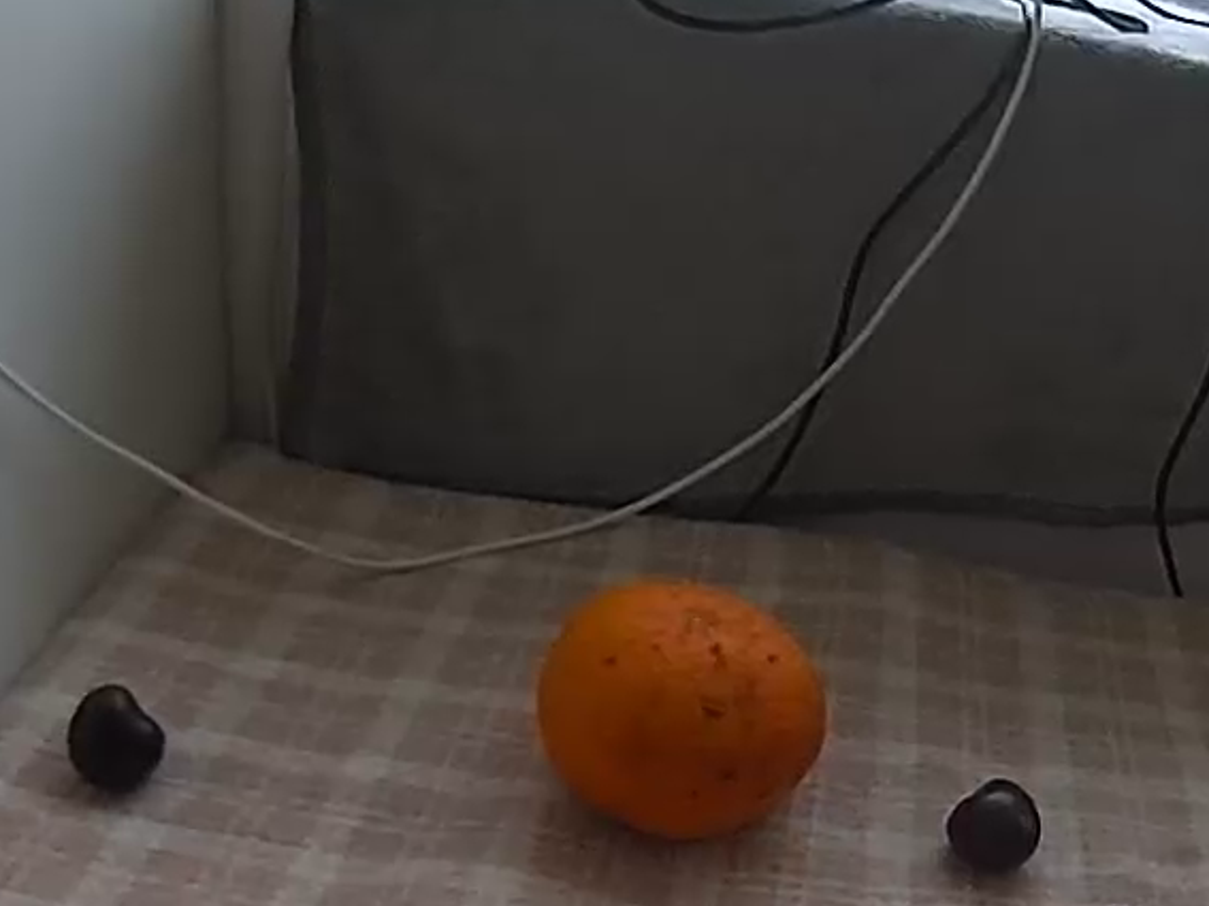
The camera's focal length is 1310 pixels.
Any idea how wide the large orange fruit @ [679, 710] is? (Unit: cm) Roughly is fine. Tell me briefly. It's about 7 centimeters across.
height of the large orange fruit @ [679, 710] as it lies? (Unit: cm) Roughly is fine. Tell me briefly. I'd say 5 centimeters.
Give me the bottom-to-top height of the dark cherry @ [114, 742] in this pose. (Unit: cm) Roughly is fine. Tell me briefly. It's 2 centimeters tall.
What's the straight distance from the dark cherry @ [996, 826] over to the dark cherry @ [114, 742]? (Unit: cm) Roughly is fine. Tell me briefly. roughly 24 centimeters
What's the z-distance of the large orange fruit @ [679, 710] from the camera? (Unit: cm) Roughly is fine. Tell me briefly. 32 centimeters or so.
